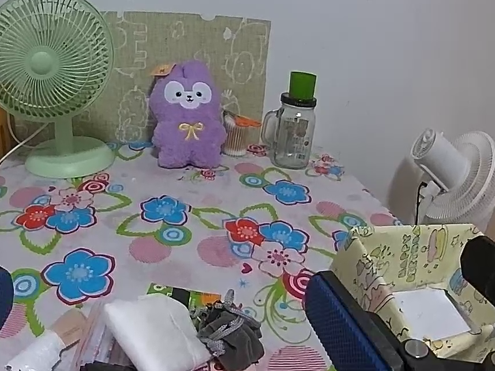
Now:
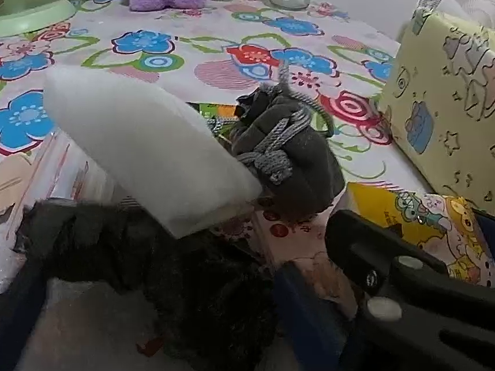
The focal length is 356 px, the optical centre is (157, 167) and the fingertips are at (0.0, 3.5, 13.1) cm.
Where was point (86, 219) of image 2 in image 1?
out of view
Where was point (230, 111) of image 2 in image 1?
[207, 299]
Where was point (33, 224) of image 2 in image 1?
out of view
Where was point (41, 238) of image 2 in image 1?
out of view
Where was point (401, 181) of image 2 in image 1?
[317, 347]
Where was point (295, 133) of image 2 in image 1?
[230, 332]
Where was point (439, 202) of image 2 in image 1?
out of view
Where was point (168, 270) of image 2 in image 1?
out of view
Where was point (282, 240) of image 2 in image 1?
out of view
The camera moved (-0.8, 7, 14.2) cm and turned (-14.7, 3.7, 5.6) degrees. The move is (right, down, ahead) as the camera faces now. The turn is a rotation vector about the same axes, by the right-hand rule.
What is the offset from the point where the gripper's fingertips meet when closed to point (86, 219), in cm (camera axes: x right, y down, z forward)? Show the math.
Same point in image 1: out of view, so can't triangulate
Estimated depth ≈ 12.5 cm
Right of the camera = (x − centre x) × depth ÷ focal length = (86 − 157) × 12.5 ÷ 356 = -2.5 cm
Down from the camera = (y − centre y) × depth ÷ focal length = (219 − 167) × 12.5 ÷ 356 = 1.8 cm
From the fingertips = (right, down, depth) − fingertips = (-2.5, 1.8, 12.5) − (0.0, 3.5, 13.1) = (-2.5, -1.7, -0.6) cm
Between the fingers? maybe
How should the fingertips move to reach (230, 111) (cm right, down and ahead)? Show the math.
Same point in image 1: (207, 299)
Lens distortion: too large to triangulate
Estimated depth ≈ 20.6 cm
Right of the camera = (x − centre x) × depth ÷ focal length = (230 − 157) × 20.6 ÷ 356 = 4.2 cm
Down from the camera = (y − centre y) × depth ÷ focal length = (111 − 167) × 20.6 ÷ 356 = -3.2 cm
From the fingertips = (right, down, depth) − fingertips = (4.2, -3.2, 20.6) − (0.0, 3.5, 13.1) = (4.2, -6.7, 7.5) cm
Between the fingers? no
